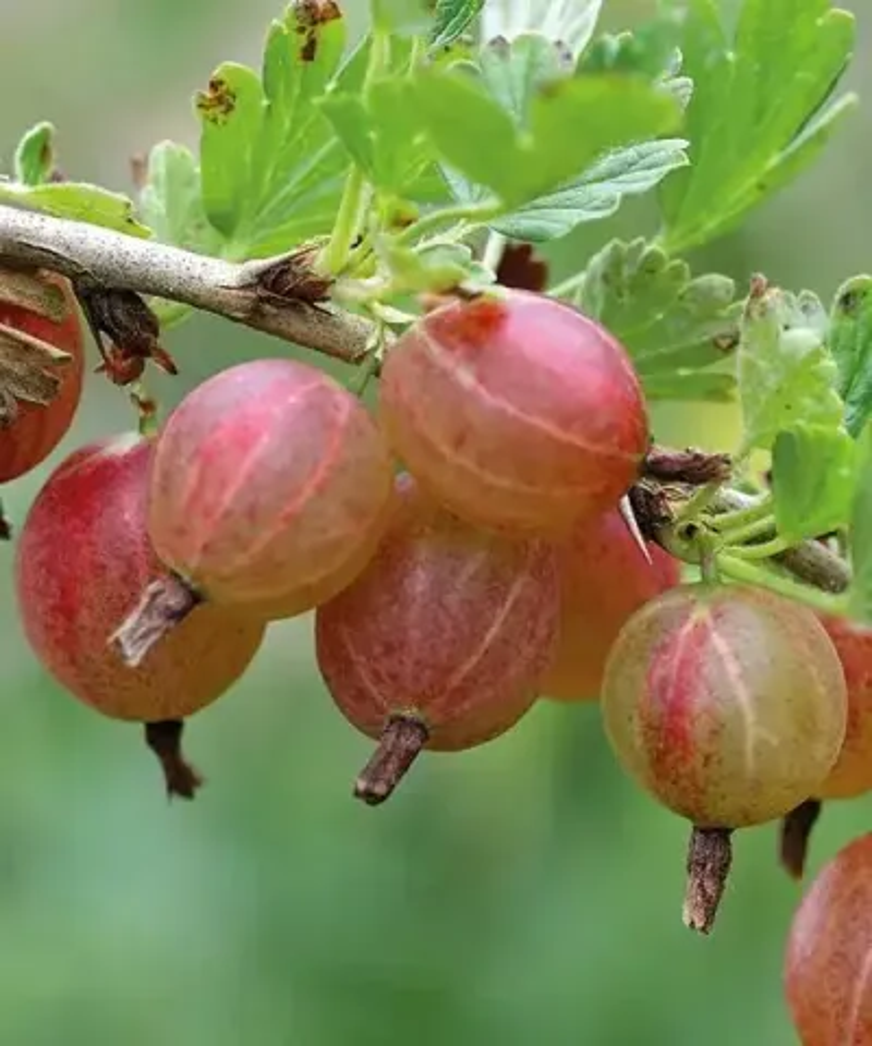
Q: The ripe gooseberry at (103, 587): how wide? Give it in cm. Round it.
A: Approximately 2 centimetres
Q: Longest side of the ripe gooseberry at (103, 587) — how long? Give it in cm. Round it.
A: Approximately 3 centimetres
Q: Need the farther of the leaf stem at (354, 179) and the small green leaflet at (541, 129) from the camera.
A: The leaf stem
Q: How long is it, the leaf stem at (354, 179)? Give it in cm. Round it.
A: Approximately 2 centimetres
